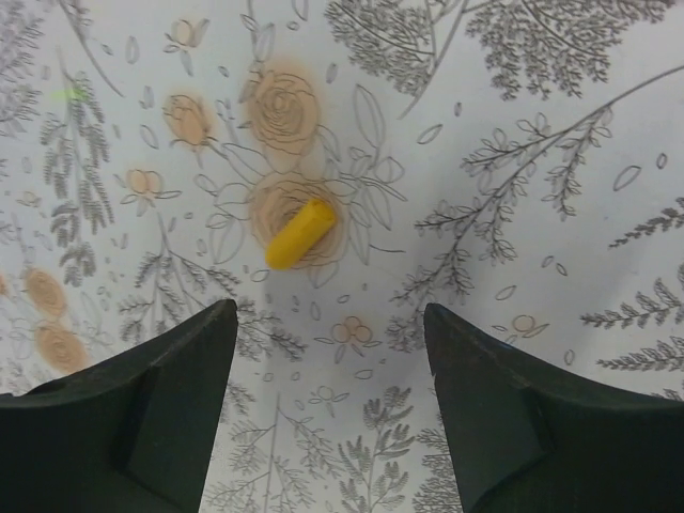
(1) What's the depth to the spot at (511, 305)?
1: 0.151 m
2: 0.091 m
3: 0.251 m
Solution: 1
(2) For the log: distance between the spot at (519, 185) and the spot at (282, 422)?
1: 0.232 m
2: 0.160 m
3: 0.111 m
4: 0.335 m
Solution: 2
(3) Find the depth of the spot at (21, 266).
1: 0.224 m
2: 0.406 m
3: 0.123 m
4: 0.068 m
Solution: 1
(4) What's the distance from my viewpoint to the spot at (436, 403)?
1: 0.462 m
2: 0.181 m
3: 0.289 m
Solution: 2
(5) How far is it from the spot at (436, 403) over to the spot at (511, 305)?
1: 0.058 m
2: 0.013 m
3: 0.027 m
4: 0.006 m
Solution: 1
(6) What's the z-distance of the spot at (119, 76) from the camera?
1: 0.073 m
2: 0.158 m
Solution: 2
